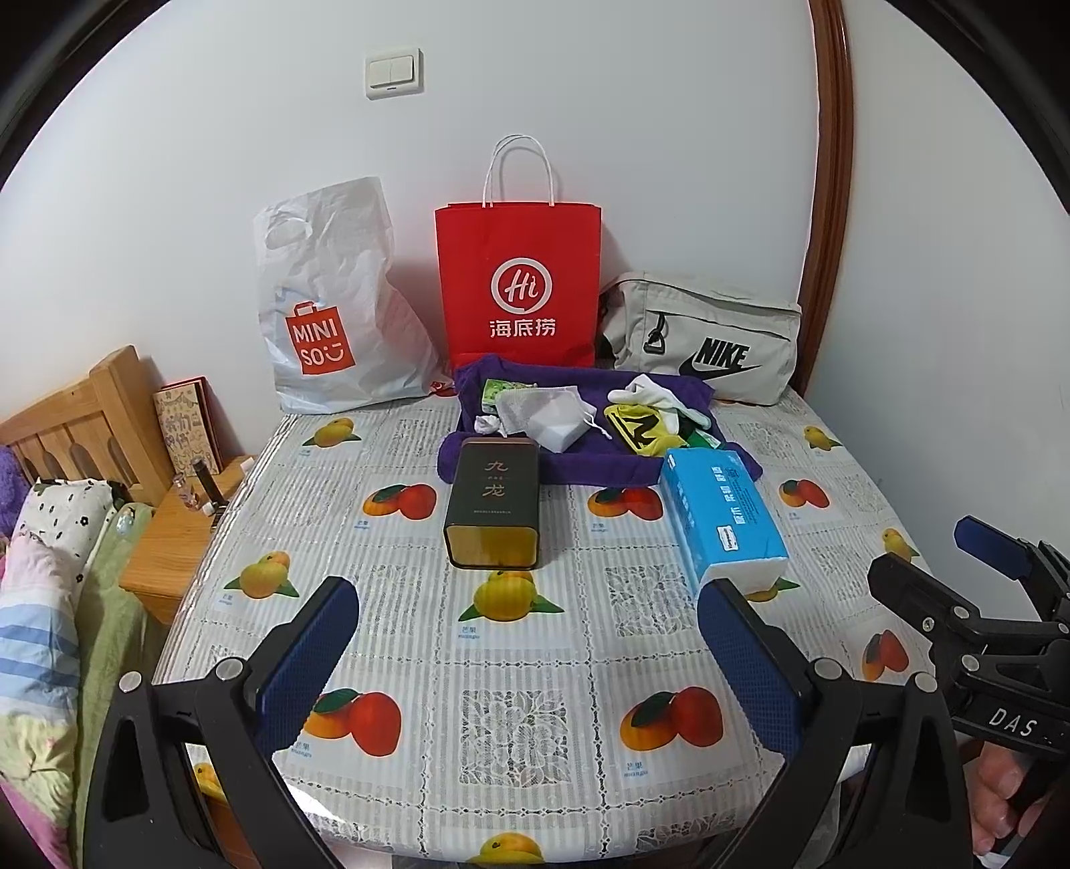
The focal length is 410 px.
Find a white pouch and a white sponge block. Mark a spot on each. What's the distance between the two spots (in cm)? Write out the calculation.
White pouch: at (536, 405), depth ≈ 49.6 cm
White sponge block: at (560, 432), depth ≈ 46.6 cm
Difference across the image ≈ 4.5 cm
Depth difference = 49.6 - 46.6 = 3.0 cm
Straight-line distance = √(difference across the image² + depth difference²) = √(4.5² + 3.0²) = 5.4 cm
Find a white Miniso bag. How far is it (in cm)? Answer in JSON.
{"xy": [335, 315], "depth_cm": 44.6}
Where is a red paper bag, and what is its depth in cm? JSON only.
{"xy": [519, 285], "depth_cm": 53.9}
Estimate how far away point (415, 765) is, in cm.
22.7
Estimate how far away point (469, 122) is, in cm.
46.4
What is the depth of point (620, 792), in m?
0.21
